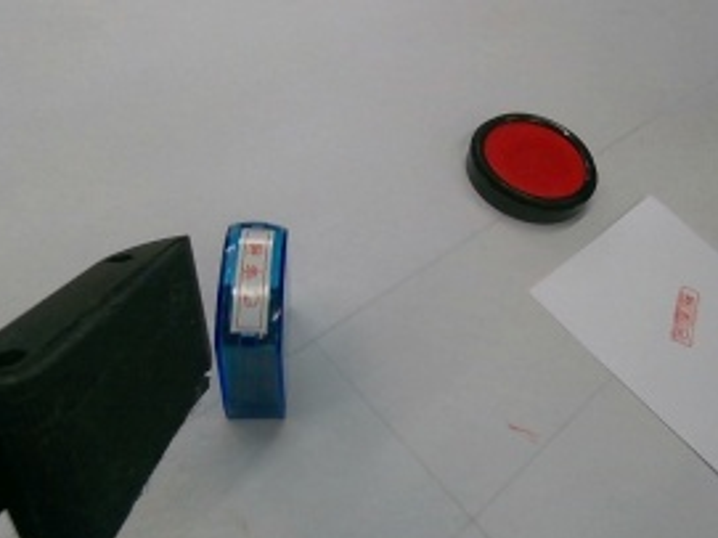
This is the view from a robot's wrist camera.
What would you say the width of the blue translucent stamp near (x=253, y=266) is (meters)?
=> 0.019
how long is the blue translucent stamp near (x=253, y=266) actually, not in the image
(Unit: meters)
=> 0.068
